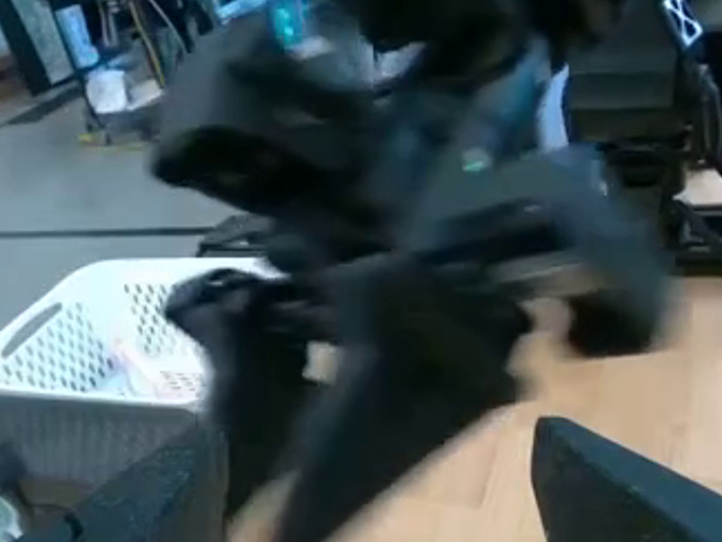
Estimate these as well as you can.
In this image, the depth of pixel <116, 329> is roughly 20.8 inches.
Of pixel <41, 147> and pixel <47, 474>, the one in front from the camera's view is pixel <47, 474>.
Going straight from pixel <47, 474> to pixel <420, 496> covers 9.0 inches.
